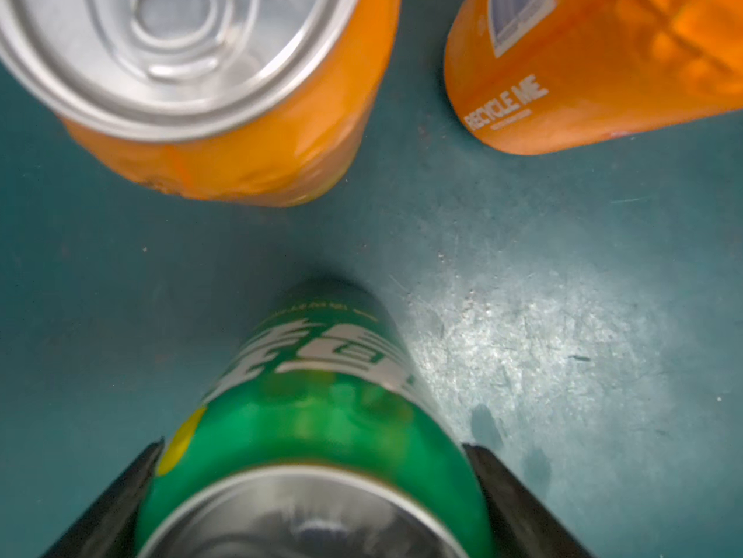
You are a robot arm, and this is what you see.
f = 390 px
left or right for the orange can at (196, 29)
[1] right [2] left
[2] left
